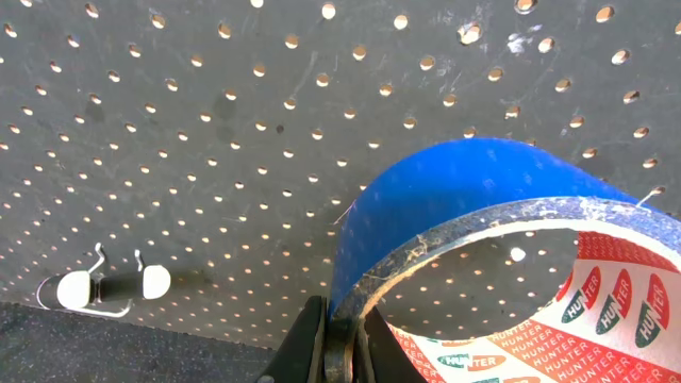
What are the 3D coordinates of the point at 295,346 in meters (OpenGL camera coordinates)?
(-0.009, -0.031, -0.071)

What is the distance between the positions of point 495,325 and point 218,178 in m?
0.205

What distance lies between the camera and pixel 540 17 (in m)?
0.119

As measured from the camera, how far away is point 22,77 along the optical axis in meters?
0.153

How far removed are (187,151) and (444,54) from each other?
0.125m

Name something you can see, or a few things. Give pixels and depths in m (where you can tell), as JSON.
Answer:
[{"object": "pegboard", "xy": [213, 127], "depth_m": 0.161}, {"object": "blue tape roll", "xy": [458, 202]}]

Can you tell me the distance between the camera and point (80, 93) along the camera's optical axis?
15.5 centimetres

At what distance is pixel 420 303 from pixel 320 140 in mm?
136

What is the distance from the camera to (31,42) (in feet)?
0.464

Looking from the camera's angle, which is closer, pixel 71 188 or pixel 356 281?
pixel 356 281

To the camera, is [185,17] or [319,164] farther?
[319,164]

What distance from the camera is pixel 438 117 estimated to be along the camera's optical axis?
0.147 meters

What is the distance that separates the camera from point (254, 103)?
0.496ft

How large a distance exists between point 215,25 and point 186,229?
127 millimetres

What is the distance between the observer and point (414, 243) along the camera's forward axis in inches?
2.85

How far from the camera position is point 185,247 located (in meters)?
0.224

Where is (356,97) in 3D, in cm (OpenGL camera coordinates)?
(0.8, 4.1, -14.6)

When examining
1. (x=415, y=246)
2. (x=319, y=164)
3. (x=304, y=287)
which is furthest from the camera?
(x=304, y=287)
